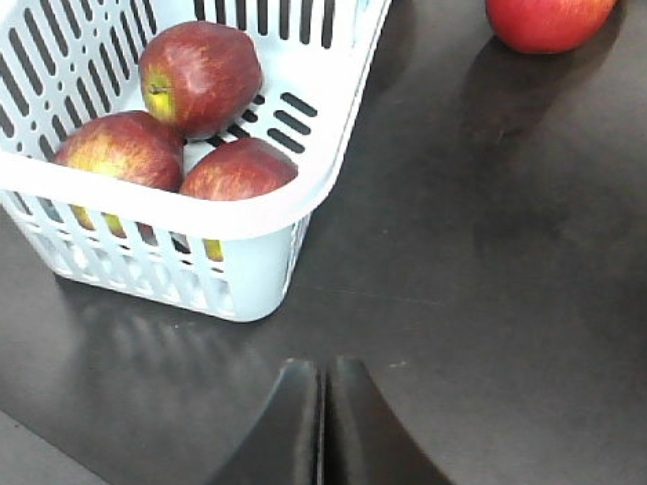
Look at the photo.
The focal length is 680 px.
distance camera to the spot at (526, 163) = 19.3in.
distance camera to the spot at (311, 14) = 19.4in.
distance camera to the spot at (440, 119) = 19.9in.
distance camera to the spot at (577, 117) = 20.4in.
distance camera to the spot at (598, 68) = 21.5in.
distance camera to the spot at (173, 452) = 14.2in.
